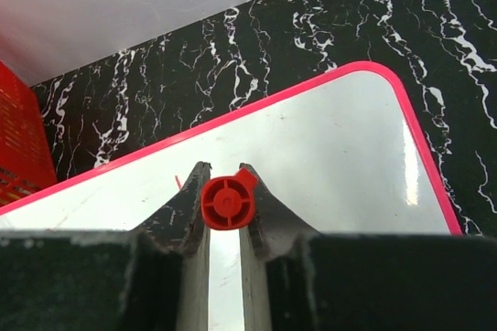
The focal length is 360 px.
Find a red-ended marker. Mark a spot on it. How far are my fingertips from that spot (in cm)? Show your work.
Where the fingertips would meet: pixel (227, 175), depth: about 14.9 cm
Red-ended marker: pixel (226, 199), depth: about 9.6 cm
Ahead = object depth - fingertip depth = 9.6 - 14.9 = -5.3 cm
Right of the fingertips: about 0.0 cm
Down from the fingertips: about 0.0 cm
Distance = sqrt(ahead^2 + right^2 + down^2) = sqrt((-5.3)^2 + 0.0^2 + 0.0^2) = 5.3 cm
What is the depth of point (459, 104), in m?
0.38
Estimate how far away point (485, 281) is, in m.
0.03
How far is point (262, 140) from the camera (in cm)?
23.6
